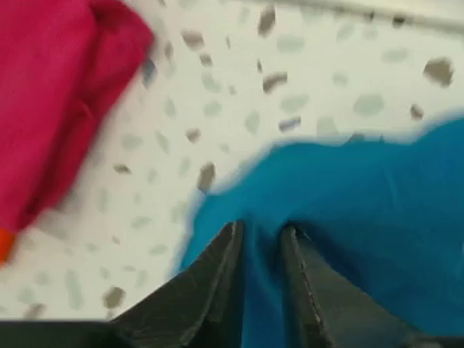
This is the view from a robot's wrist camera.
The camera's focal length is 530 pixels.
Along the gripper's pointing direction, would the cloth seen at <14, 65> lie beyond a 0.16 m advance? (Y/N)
Y
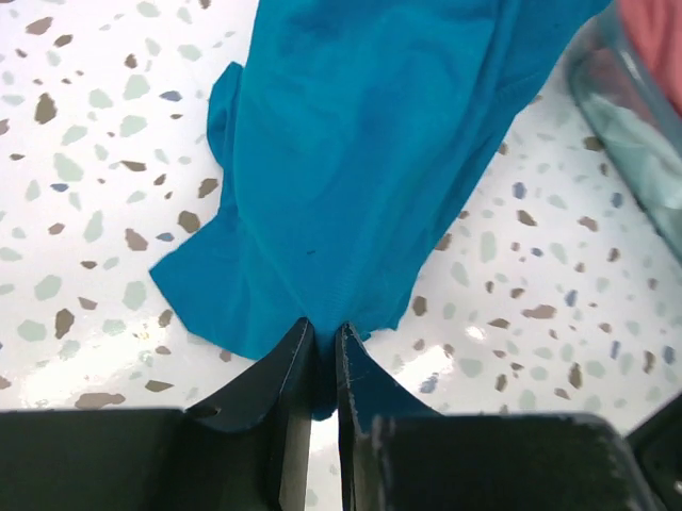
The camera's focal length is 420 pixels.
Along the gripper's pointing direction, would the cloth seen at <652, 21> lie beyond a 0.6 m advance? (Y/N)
N
